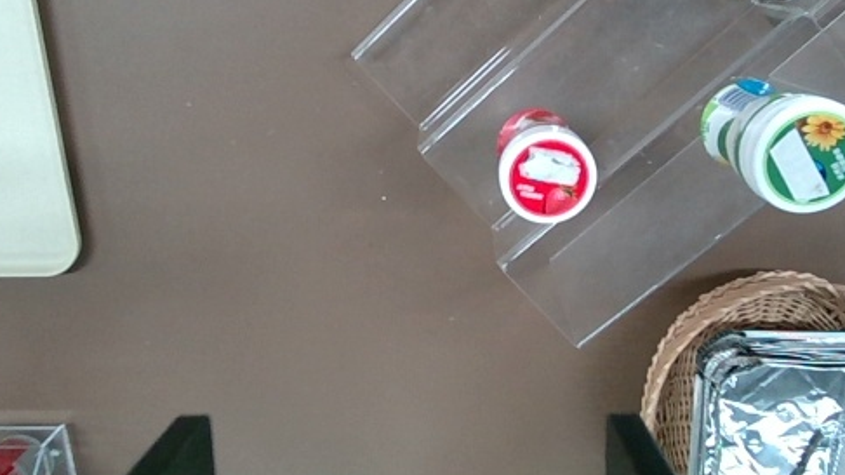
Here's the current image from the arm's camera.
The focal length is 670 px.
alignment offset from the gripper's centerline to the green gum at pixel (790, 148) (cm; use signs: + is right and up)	(+16.3, +5.2)
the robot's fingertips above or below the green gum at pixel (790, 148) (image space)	below
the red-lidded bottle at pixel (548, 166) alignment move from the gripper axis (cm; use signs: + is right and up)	(+6.1, +3.8)
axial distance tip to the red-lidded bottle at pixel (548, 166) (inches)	8.9
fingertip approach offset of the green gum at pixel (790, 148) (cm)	16.0
